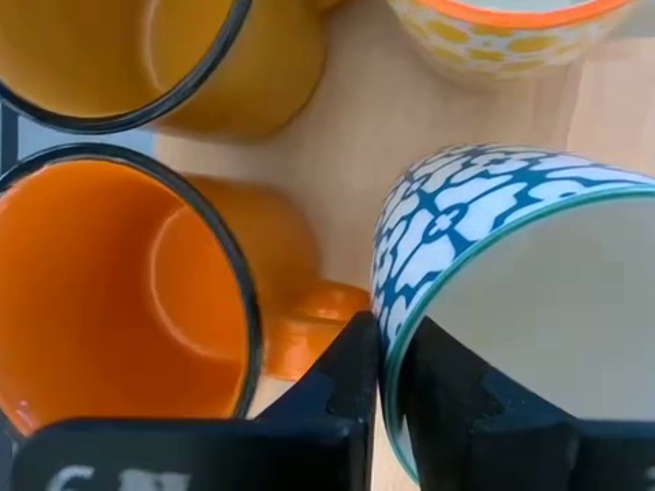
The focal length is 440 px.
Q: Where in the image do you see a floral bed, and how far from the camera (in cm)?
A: no floral bed visible
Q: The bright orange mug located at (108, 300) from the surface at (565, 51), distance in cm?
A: roughly 20.0 cm
